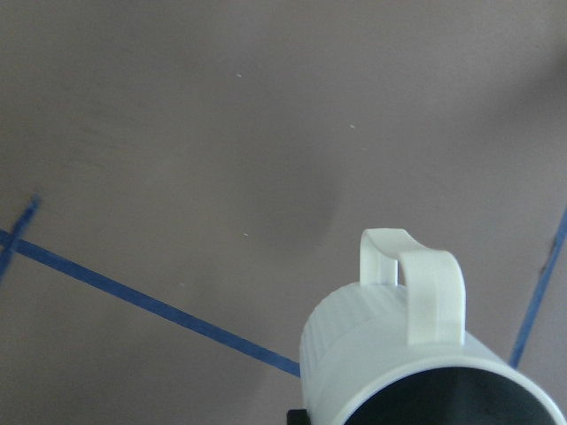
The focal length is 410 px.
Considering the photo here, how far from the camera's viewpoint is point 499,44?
0.359 metres

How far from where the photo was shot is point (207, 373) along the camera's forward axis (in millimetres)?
317

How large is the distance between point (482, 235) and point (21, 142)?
37.5cm

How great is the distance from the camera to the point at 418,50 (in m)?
0.350

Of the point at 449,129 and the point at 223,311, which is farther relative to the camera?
the point at 449,129

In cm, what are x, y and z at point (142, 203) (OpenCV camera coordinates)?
(-10.9, -0.9, 31.8)

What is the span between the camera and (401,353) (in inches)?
4.70

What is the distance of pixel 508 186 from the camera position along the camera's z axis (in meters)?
0.355

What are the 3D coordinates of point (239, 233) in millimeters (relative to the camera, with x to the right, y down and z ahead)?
(-35, 15, 326)

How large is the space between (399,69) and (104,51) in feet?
0.779

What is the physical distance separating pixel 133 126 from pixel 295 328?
20.3 cm

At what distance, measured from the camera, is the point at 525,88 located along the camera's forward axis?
36.1 cm

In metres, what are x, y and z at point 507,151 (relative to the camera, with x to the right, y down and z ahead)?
(0.193, -0.055, 0.356)

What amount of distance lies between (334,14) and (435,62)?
0.312 ft

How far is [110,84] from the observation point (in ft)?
1.047

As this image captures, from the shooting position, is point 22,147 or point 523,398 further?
point 22,147

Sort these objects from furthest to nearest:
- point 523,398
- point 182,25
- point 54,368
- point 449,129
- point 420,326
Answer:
1. point 449,129
2. point 182,25
3. point 54,368
4. point 523,398
5. point 420,326

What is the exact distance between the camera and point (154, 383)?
30.9 centimetres

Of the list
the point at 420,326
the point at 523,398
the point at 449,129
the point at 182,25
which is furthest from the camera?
the point at 449,129

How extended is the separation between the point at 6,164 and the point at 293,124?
0.220 metres

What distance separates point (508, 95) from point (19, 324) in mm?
437

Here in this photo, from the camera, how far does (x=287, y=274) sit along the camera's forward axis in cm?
32.9

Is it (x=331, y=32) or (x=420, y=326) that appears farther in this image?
(x=331, y=32)
